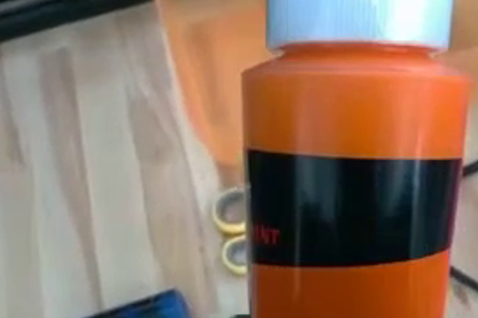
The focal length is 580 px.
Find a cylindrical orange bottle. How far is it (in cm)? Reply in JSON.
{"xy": [354, 102], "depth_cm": 7.4}
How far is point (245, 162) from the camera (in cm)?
8.7
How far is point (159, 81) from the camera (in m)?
0.521
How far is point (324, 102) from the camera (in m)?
0.075
